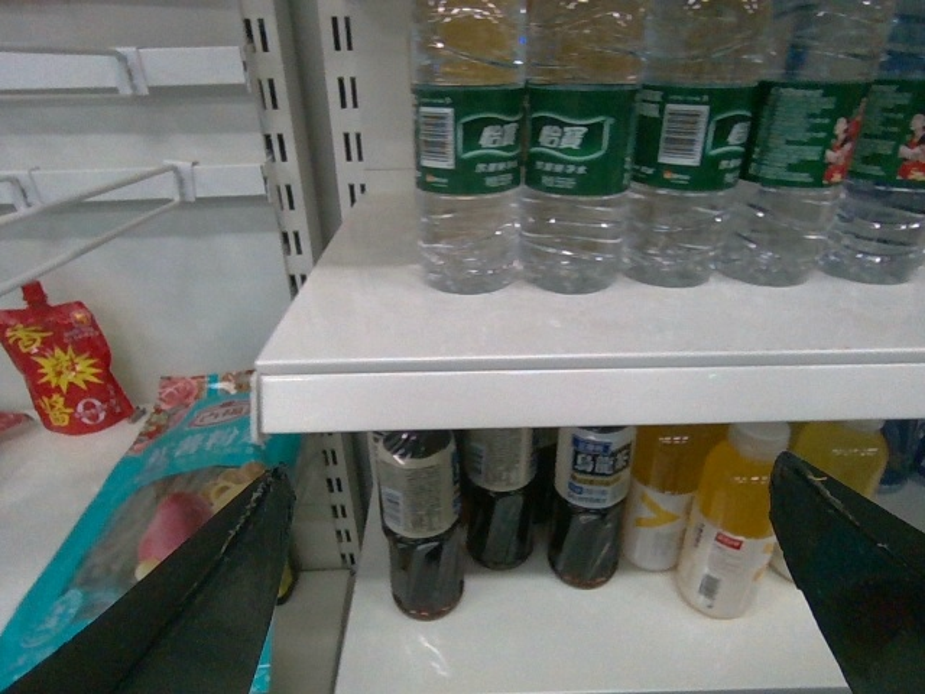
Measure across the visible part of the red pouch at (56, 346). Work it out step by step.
Physical span ≈ 17.0 cm
Opposite edges: (24, 285), (99, 429)
Span in the image = √((99 - 24)² + (429 - 285)²) = 162 px
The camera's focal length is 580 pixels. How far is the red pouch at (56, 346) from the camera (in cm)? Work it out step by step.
Distance = focal length · physical span / span in the image = 580 · 17.0 / 162 = 60.9 cm
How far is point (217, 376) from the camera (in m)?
0.677
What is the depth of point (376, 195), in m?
0.582
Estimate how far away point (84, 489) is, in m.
0.567
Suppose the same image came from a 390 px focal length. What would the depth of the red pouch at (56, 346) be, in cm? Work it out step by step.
Distance = focal length · physical span / span in the image = 390 · 17.0 / 162 = 40.9 cm
